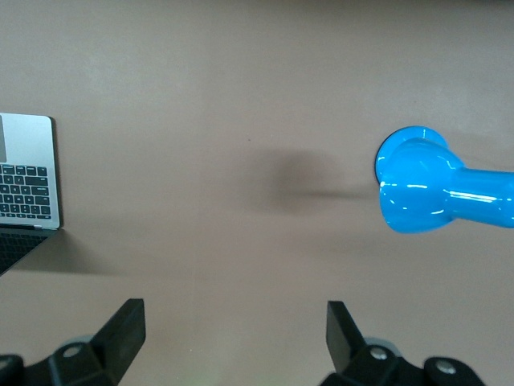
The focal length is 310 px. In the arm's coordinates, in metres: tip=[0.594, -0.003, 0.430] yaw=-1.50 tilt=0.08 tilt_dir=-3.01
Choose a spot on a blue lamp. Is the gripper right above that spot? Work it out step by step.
Blue lamp: pixel (434, 189)
Where the gripper would land: (249, 181)
Error right in the picture ≈ 0.204 m
Error up in the picture ≈ 0.029 m (measured in the arm's xy plane; from this camera angle, the point appears below the landing spot)
Picture right, in the arm's axes = (cos(yaw), sin(yaw)) = (cos(-1.50), sin(-1.50)) = (0.071, -0.997)
Picture up, in the arm's axes = (-sin(yaw), cos(yaw)) = (0.997, 0.071)
Move = error right * picture right + error up * picture up = 0.204 * (0.071, -0.997) + 0.029 * (0.997, 0.071) = (0.043, -0.201) m
Target = tip + move = (0.594, -0.003) + (0.043, -0.201) = (0.637, -0.204) m
Length of the move = sqrt(0.043^2 + (-0.201)^2) = 0.206 m
Lined up (within 0.02 m)? 0.206 >= 0.02, so no
